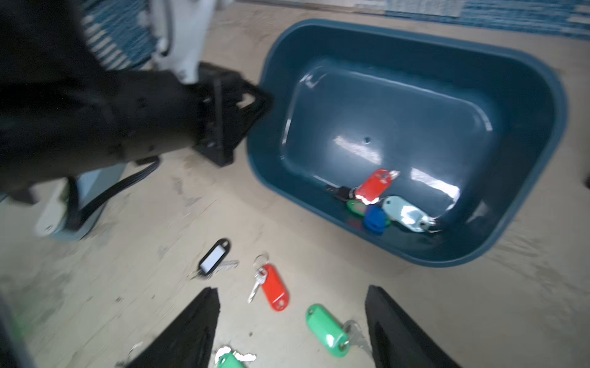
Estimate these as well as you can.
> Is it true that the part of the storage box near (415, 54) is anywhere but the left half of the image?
yes
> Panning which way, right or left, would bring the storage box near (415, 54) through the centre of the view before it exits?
right
